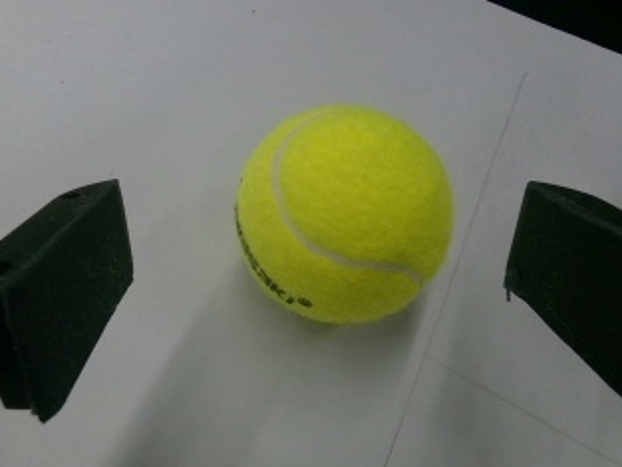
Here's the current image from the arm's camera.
- I'm wondering whether the tennis ball is less wide than 9.5 centimeters.
- yes
